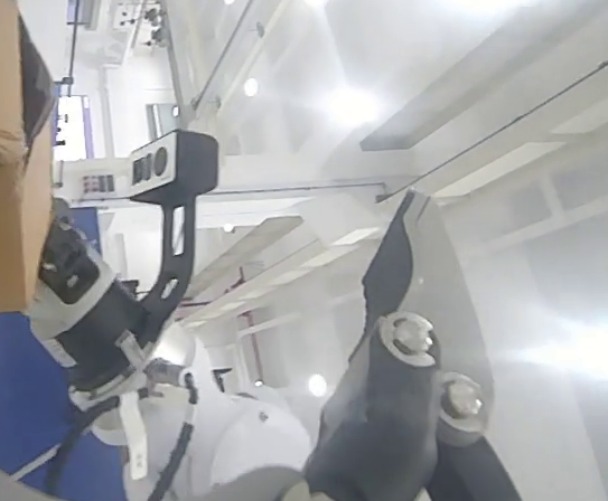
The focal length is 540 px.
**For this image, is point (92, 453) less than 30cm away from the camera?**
no

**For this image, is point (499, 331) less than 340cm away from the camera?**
no

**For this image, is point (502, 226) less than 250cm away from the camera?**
no

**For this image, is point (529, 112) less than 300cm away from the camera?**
no

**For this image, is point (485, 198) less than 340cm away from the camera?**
no

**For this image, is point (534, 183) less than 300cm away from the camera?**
no

